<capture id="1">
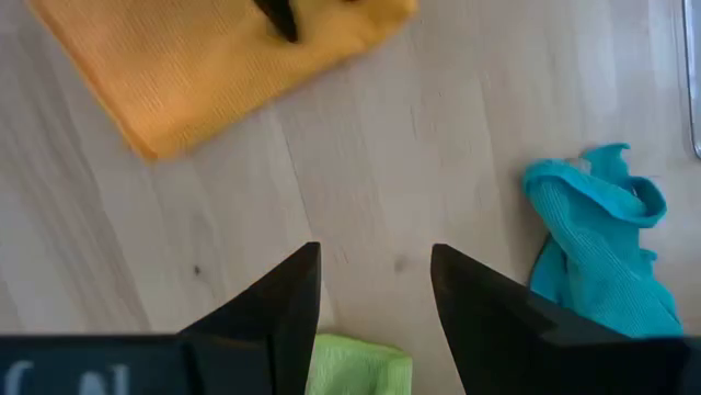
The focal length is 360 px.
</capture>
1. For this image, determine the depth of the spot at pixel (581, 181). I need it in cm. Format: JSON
{"answer_cm": 24.8}
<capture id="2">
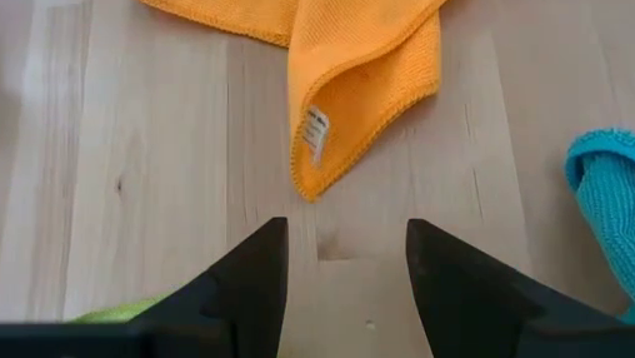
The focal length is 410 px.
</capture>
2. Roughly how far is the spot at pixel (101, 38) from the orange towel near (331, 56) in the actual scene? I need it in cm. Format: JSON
{"answer_cm": 15.7}
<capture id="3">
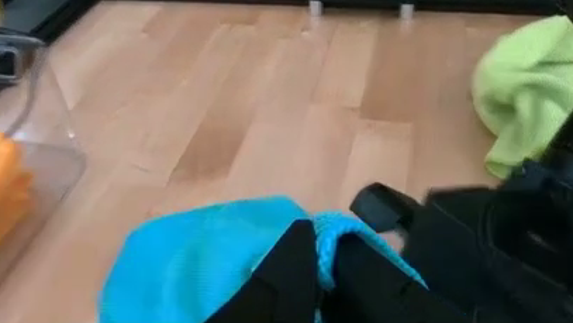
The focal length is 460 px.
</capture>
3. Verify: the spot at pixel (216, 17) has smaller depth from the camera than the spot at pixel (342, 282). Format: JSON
{"answer": false}
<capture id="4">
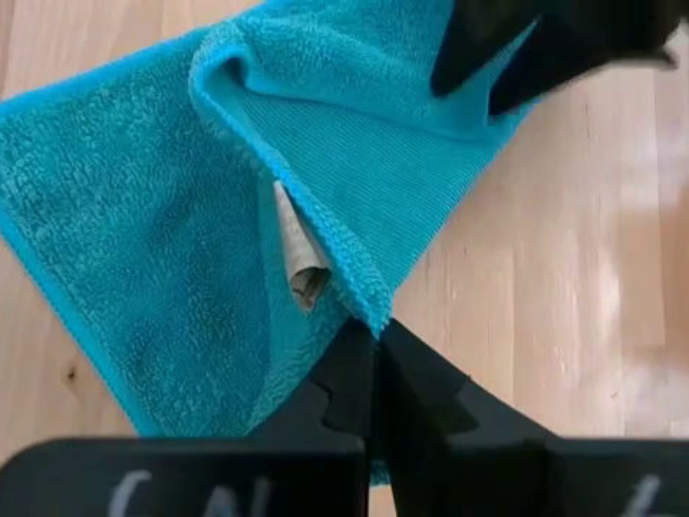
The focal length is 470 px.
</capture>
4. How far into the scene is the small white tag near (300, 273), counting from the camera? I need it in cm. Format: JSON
{"answer_cm": 11.3}
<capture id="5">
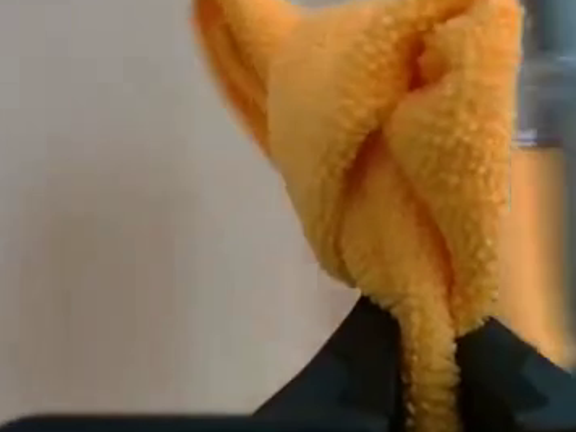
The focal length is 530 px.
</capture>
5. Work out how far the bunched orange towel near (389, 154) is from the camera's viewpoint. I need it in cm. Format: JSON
{"answer_cm": 8.1}
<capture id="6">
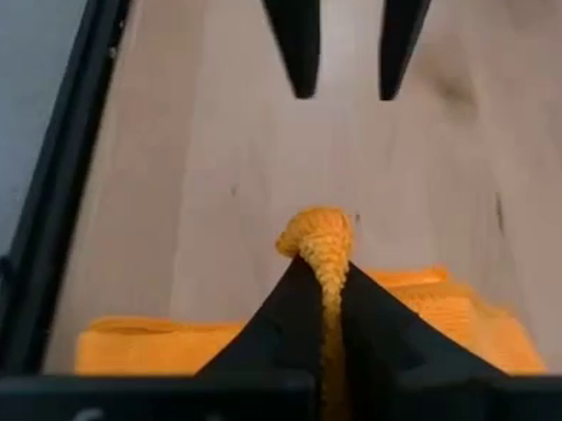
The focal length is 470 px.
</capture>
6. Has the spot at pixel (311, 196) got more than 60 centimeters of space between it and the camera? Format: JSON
{"answer": false}
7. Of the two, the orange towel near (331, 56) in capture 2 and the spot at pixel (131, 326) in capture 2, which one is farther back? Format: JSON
{"answer": "orange towel near (331, 56) in capture 2"}
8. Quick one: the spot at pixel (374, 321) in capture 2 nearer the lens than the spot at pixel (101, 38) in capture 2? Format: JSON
{"answer": true}
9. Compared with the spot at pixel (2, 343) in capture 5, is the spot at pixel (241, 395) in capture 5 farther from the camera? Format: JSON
{"answer": true}
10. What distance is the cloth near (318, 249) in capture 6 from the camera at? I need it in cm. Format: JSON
{"answer_cm": 9.9}
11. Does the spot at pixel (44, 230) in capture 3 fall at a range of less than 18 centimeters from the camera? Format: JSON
{"answer": false}
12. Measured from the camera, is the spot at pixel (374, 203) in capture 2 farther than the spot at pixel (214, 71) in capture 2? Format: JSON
{"answer": false}
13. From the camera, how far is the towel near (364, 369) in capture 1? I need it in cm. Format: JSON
{"answer_cm": 20.7}
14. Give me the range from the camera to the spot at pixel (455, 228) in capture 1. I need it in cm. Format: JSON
{"answer_cm": 24.8}
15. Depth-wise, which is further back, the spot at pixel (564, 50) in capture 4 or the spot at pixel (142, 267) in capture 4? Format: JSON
{"answer": "spot at pixel (564, 50) in capture 4"}
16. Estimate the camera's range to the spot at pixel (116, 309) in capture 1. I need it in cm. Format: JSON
{"answer_cm": 17.8}
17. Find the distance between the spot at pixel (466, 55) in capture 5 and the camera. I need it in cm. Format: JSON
{"answer_cm": 7.2}
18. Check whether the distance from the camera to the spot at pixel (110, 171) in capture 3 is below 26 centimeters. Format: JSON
{"answer": false}
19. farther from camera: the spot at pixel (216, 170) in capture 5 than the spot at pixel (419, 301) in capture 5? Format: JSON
{"answer": true}
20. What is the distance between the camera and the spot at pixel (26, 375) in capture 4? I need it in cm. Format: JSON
{"answer_cm": 14.9}
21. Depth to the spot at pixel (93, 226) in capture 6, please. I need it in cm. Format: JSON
{"answer_cm": 23.6}
